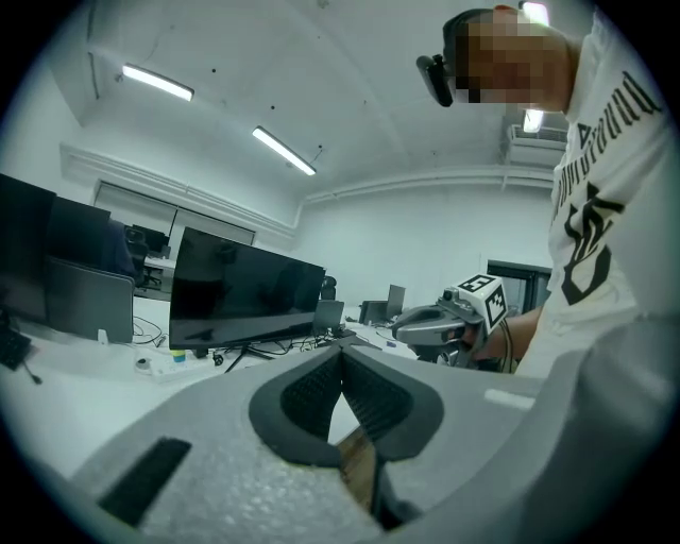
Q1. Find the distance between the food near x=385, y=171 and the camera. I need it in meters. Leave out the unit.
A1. Can't see any food

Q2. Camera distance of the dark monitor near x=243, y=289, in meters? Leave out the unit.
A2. 0.50

